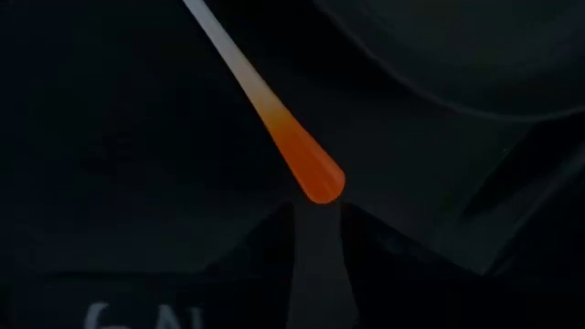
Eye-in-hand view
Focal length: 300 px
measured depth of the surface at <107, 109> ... 4.0in
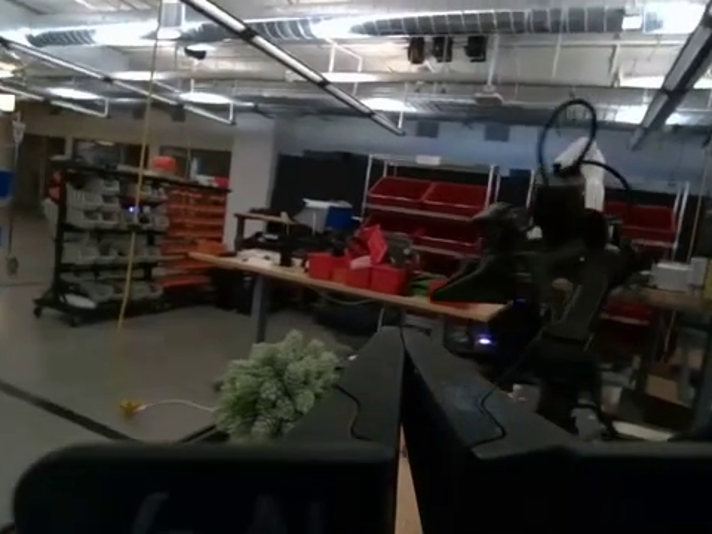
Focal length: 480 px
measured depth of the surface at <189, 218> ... 194.7in
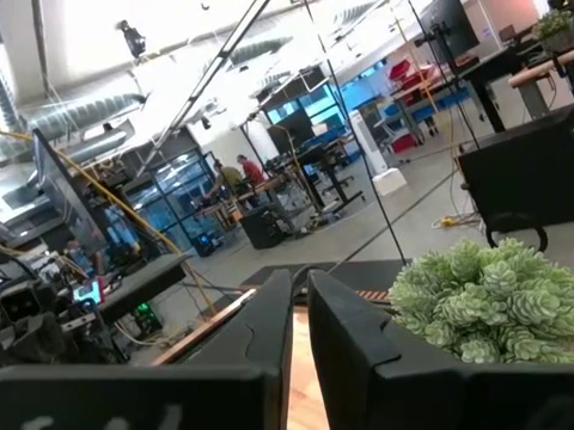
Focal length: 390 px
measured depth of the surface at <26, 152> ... 171.2in
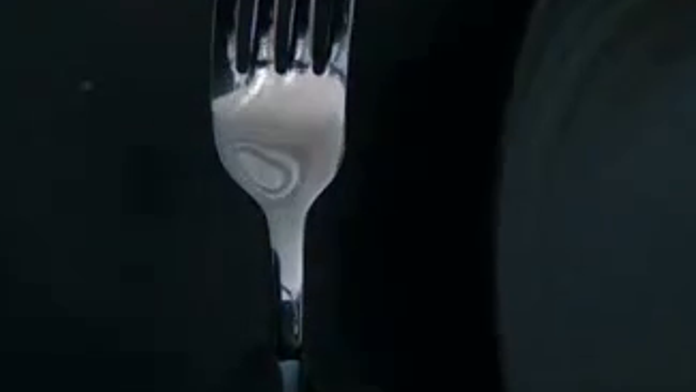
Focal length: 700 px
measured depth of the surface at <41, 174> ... 5.4in
